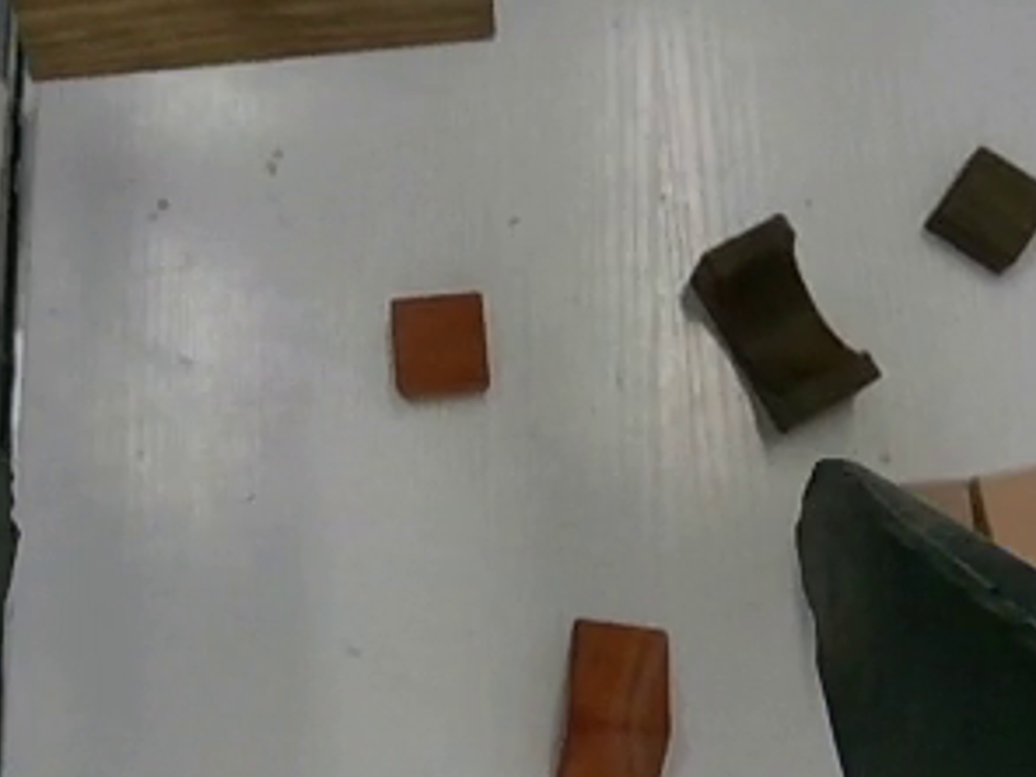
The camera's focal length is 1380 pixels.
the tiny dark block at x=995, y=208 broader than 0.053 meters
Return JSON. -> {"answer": false}
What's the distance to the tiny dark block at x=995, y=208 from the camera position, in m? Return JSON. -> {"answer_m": 0.443}
